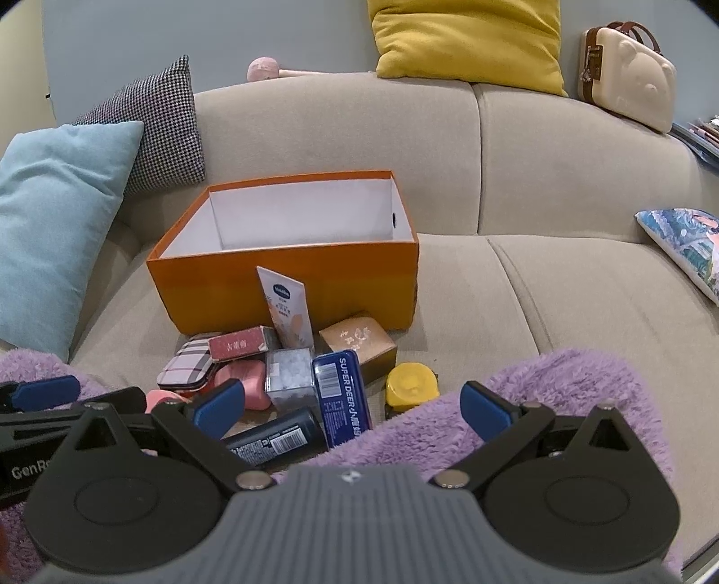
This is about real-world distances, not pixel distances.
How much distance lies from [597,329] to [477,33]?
1.794ft

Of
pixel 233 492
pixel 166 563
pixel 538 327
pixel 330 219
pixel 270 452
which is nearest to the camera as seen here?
pixel 166 563

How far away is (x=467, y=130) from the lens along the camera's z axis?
20.15 inches

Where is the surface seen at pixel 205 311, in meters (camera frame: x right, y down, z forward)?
(-0.173, 0.005, 0.348)

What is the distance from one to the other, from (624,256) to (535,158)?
24.9cm

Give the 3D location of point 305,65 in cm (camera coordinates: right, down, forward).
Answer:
(-12.0, -53.2, 59.5)

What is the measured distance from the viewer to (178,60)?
1.344 ft

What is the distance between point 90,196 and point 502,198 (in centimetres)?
71.0

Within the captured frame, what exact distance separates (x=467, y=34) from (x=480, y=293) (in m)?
0.481

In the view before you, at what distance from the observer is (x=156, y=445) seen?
0.075 metres

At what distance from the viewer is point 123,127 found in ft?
1.366

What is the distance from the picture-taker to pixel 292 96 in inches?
20.04

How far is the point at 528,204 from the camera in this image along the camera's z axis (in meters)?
0.548

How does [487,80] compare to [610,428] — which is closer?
[610,428]

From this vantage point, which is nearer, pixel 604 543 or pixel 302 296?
pixel 604 543

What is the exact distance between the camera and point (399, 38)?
0.469 m

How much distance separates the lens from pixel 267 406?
0.307 metres

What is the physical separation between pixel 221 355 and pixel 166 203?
473mm

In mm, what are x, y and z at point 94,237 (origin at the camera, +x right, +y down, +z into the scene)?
(-419, -110, 399)

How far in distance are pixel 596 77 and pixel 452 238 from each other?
20.93 inches

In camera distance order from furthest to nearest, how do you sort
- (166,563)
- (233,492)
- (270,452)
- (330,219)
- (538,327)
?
(330,219), (538,327), (270,452), (233,492), (166,563)

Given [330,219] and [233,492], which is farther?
[330,219]

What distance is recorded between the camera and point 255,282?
32.2 cm
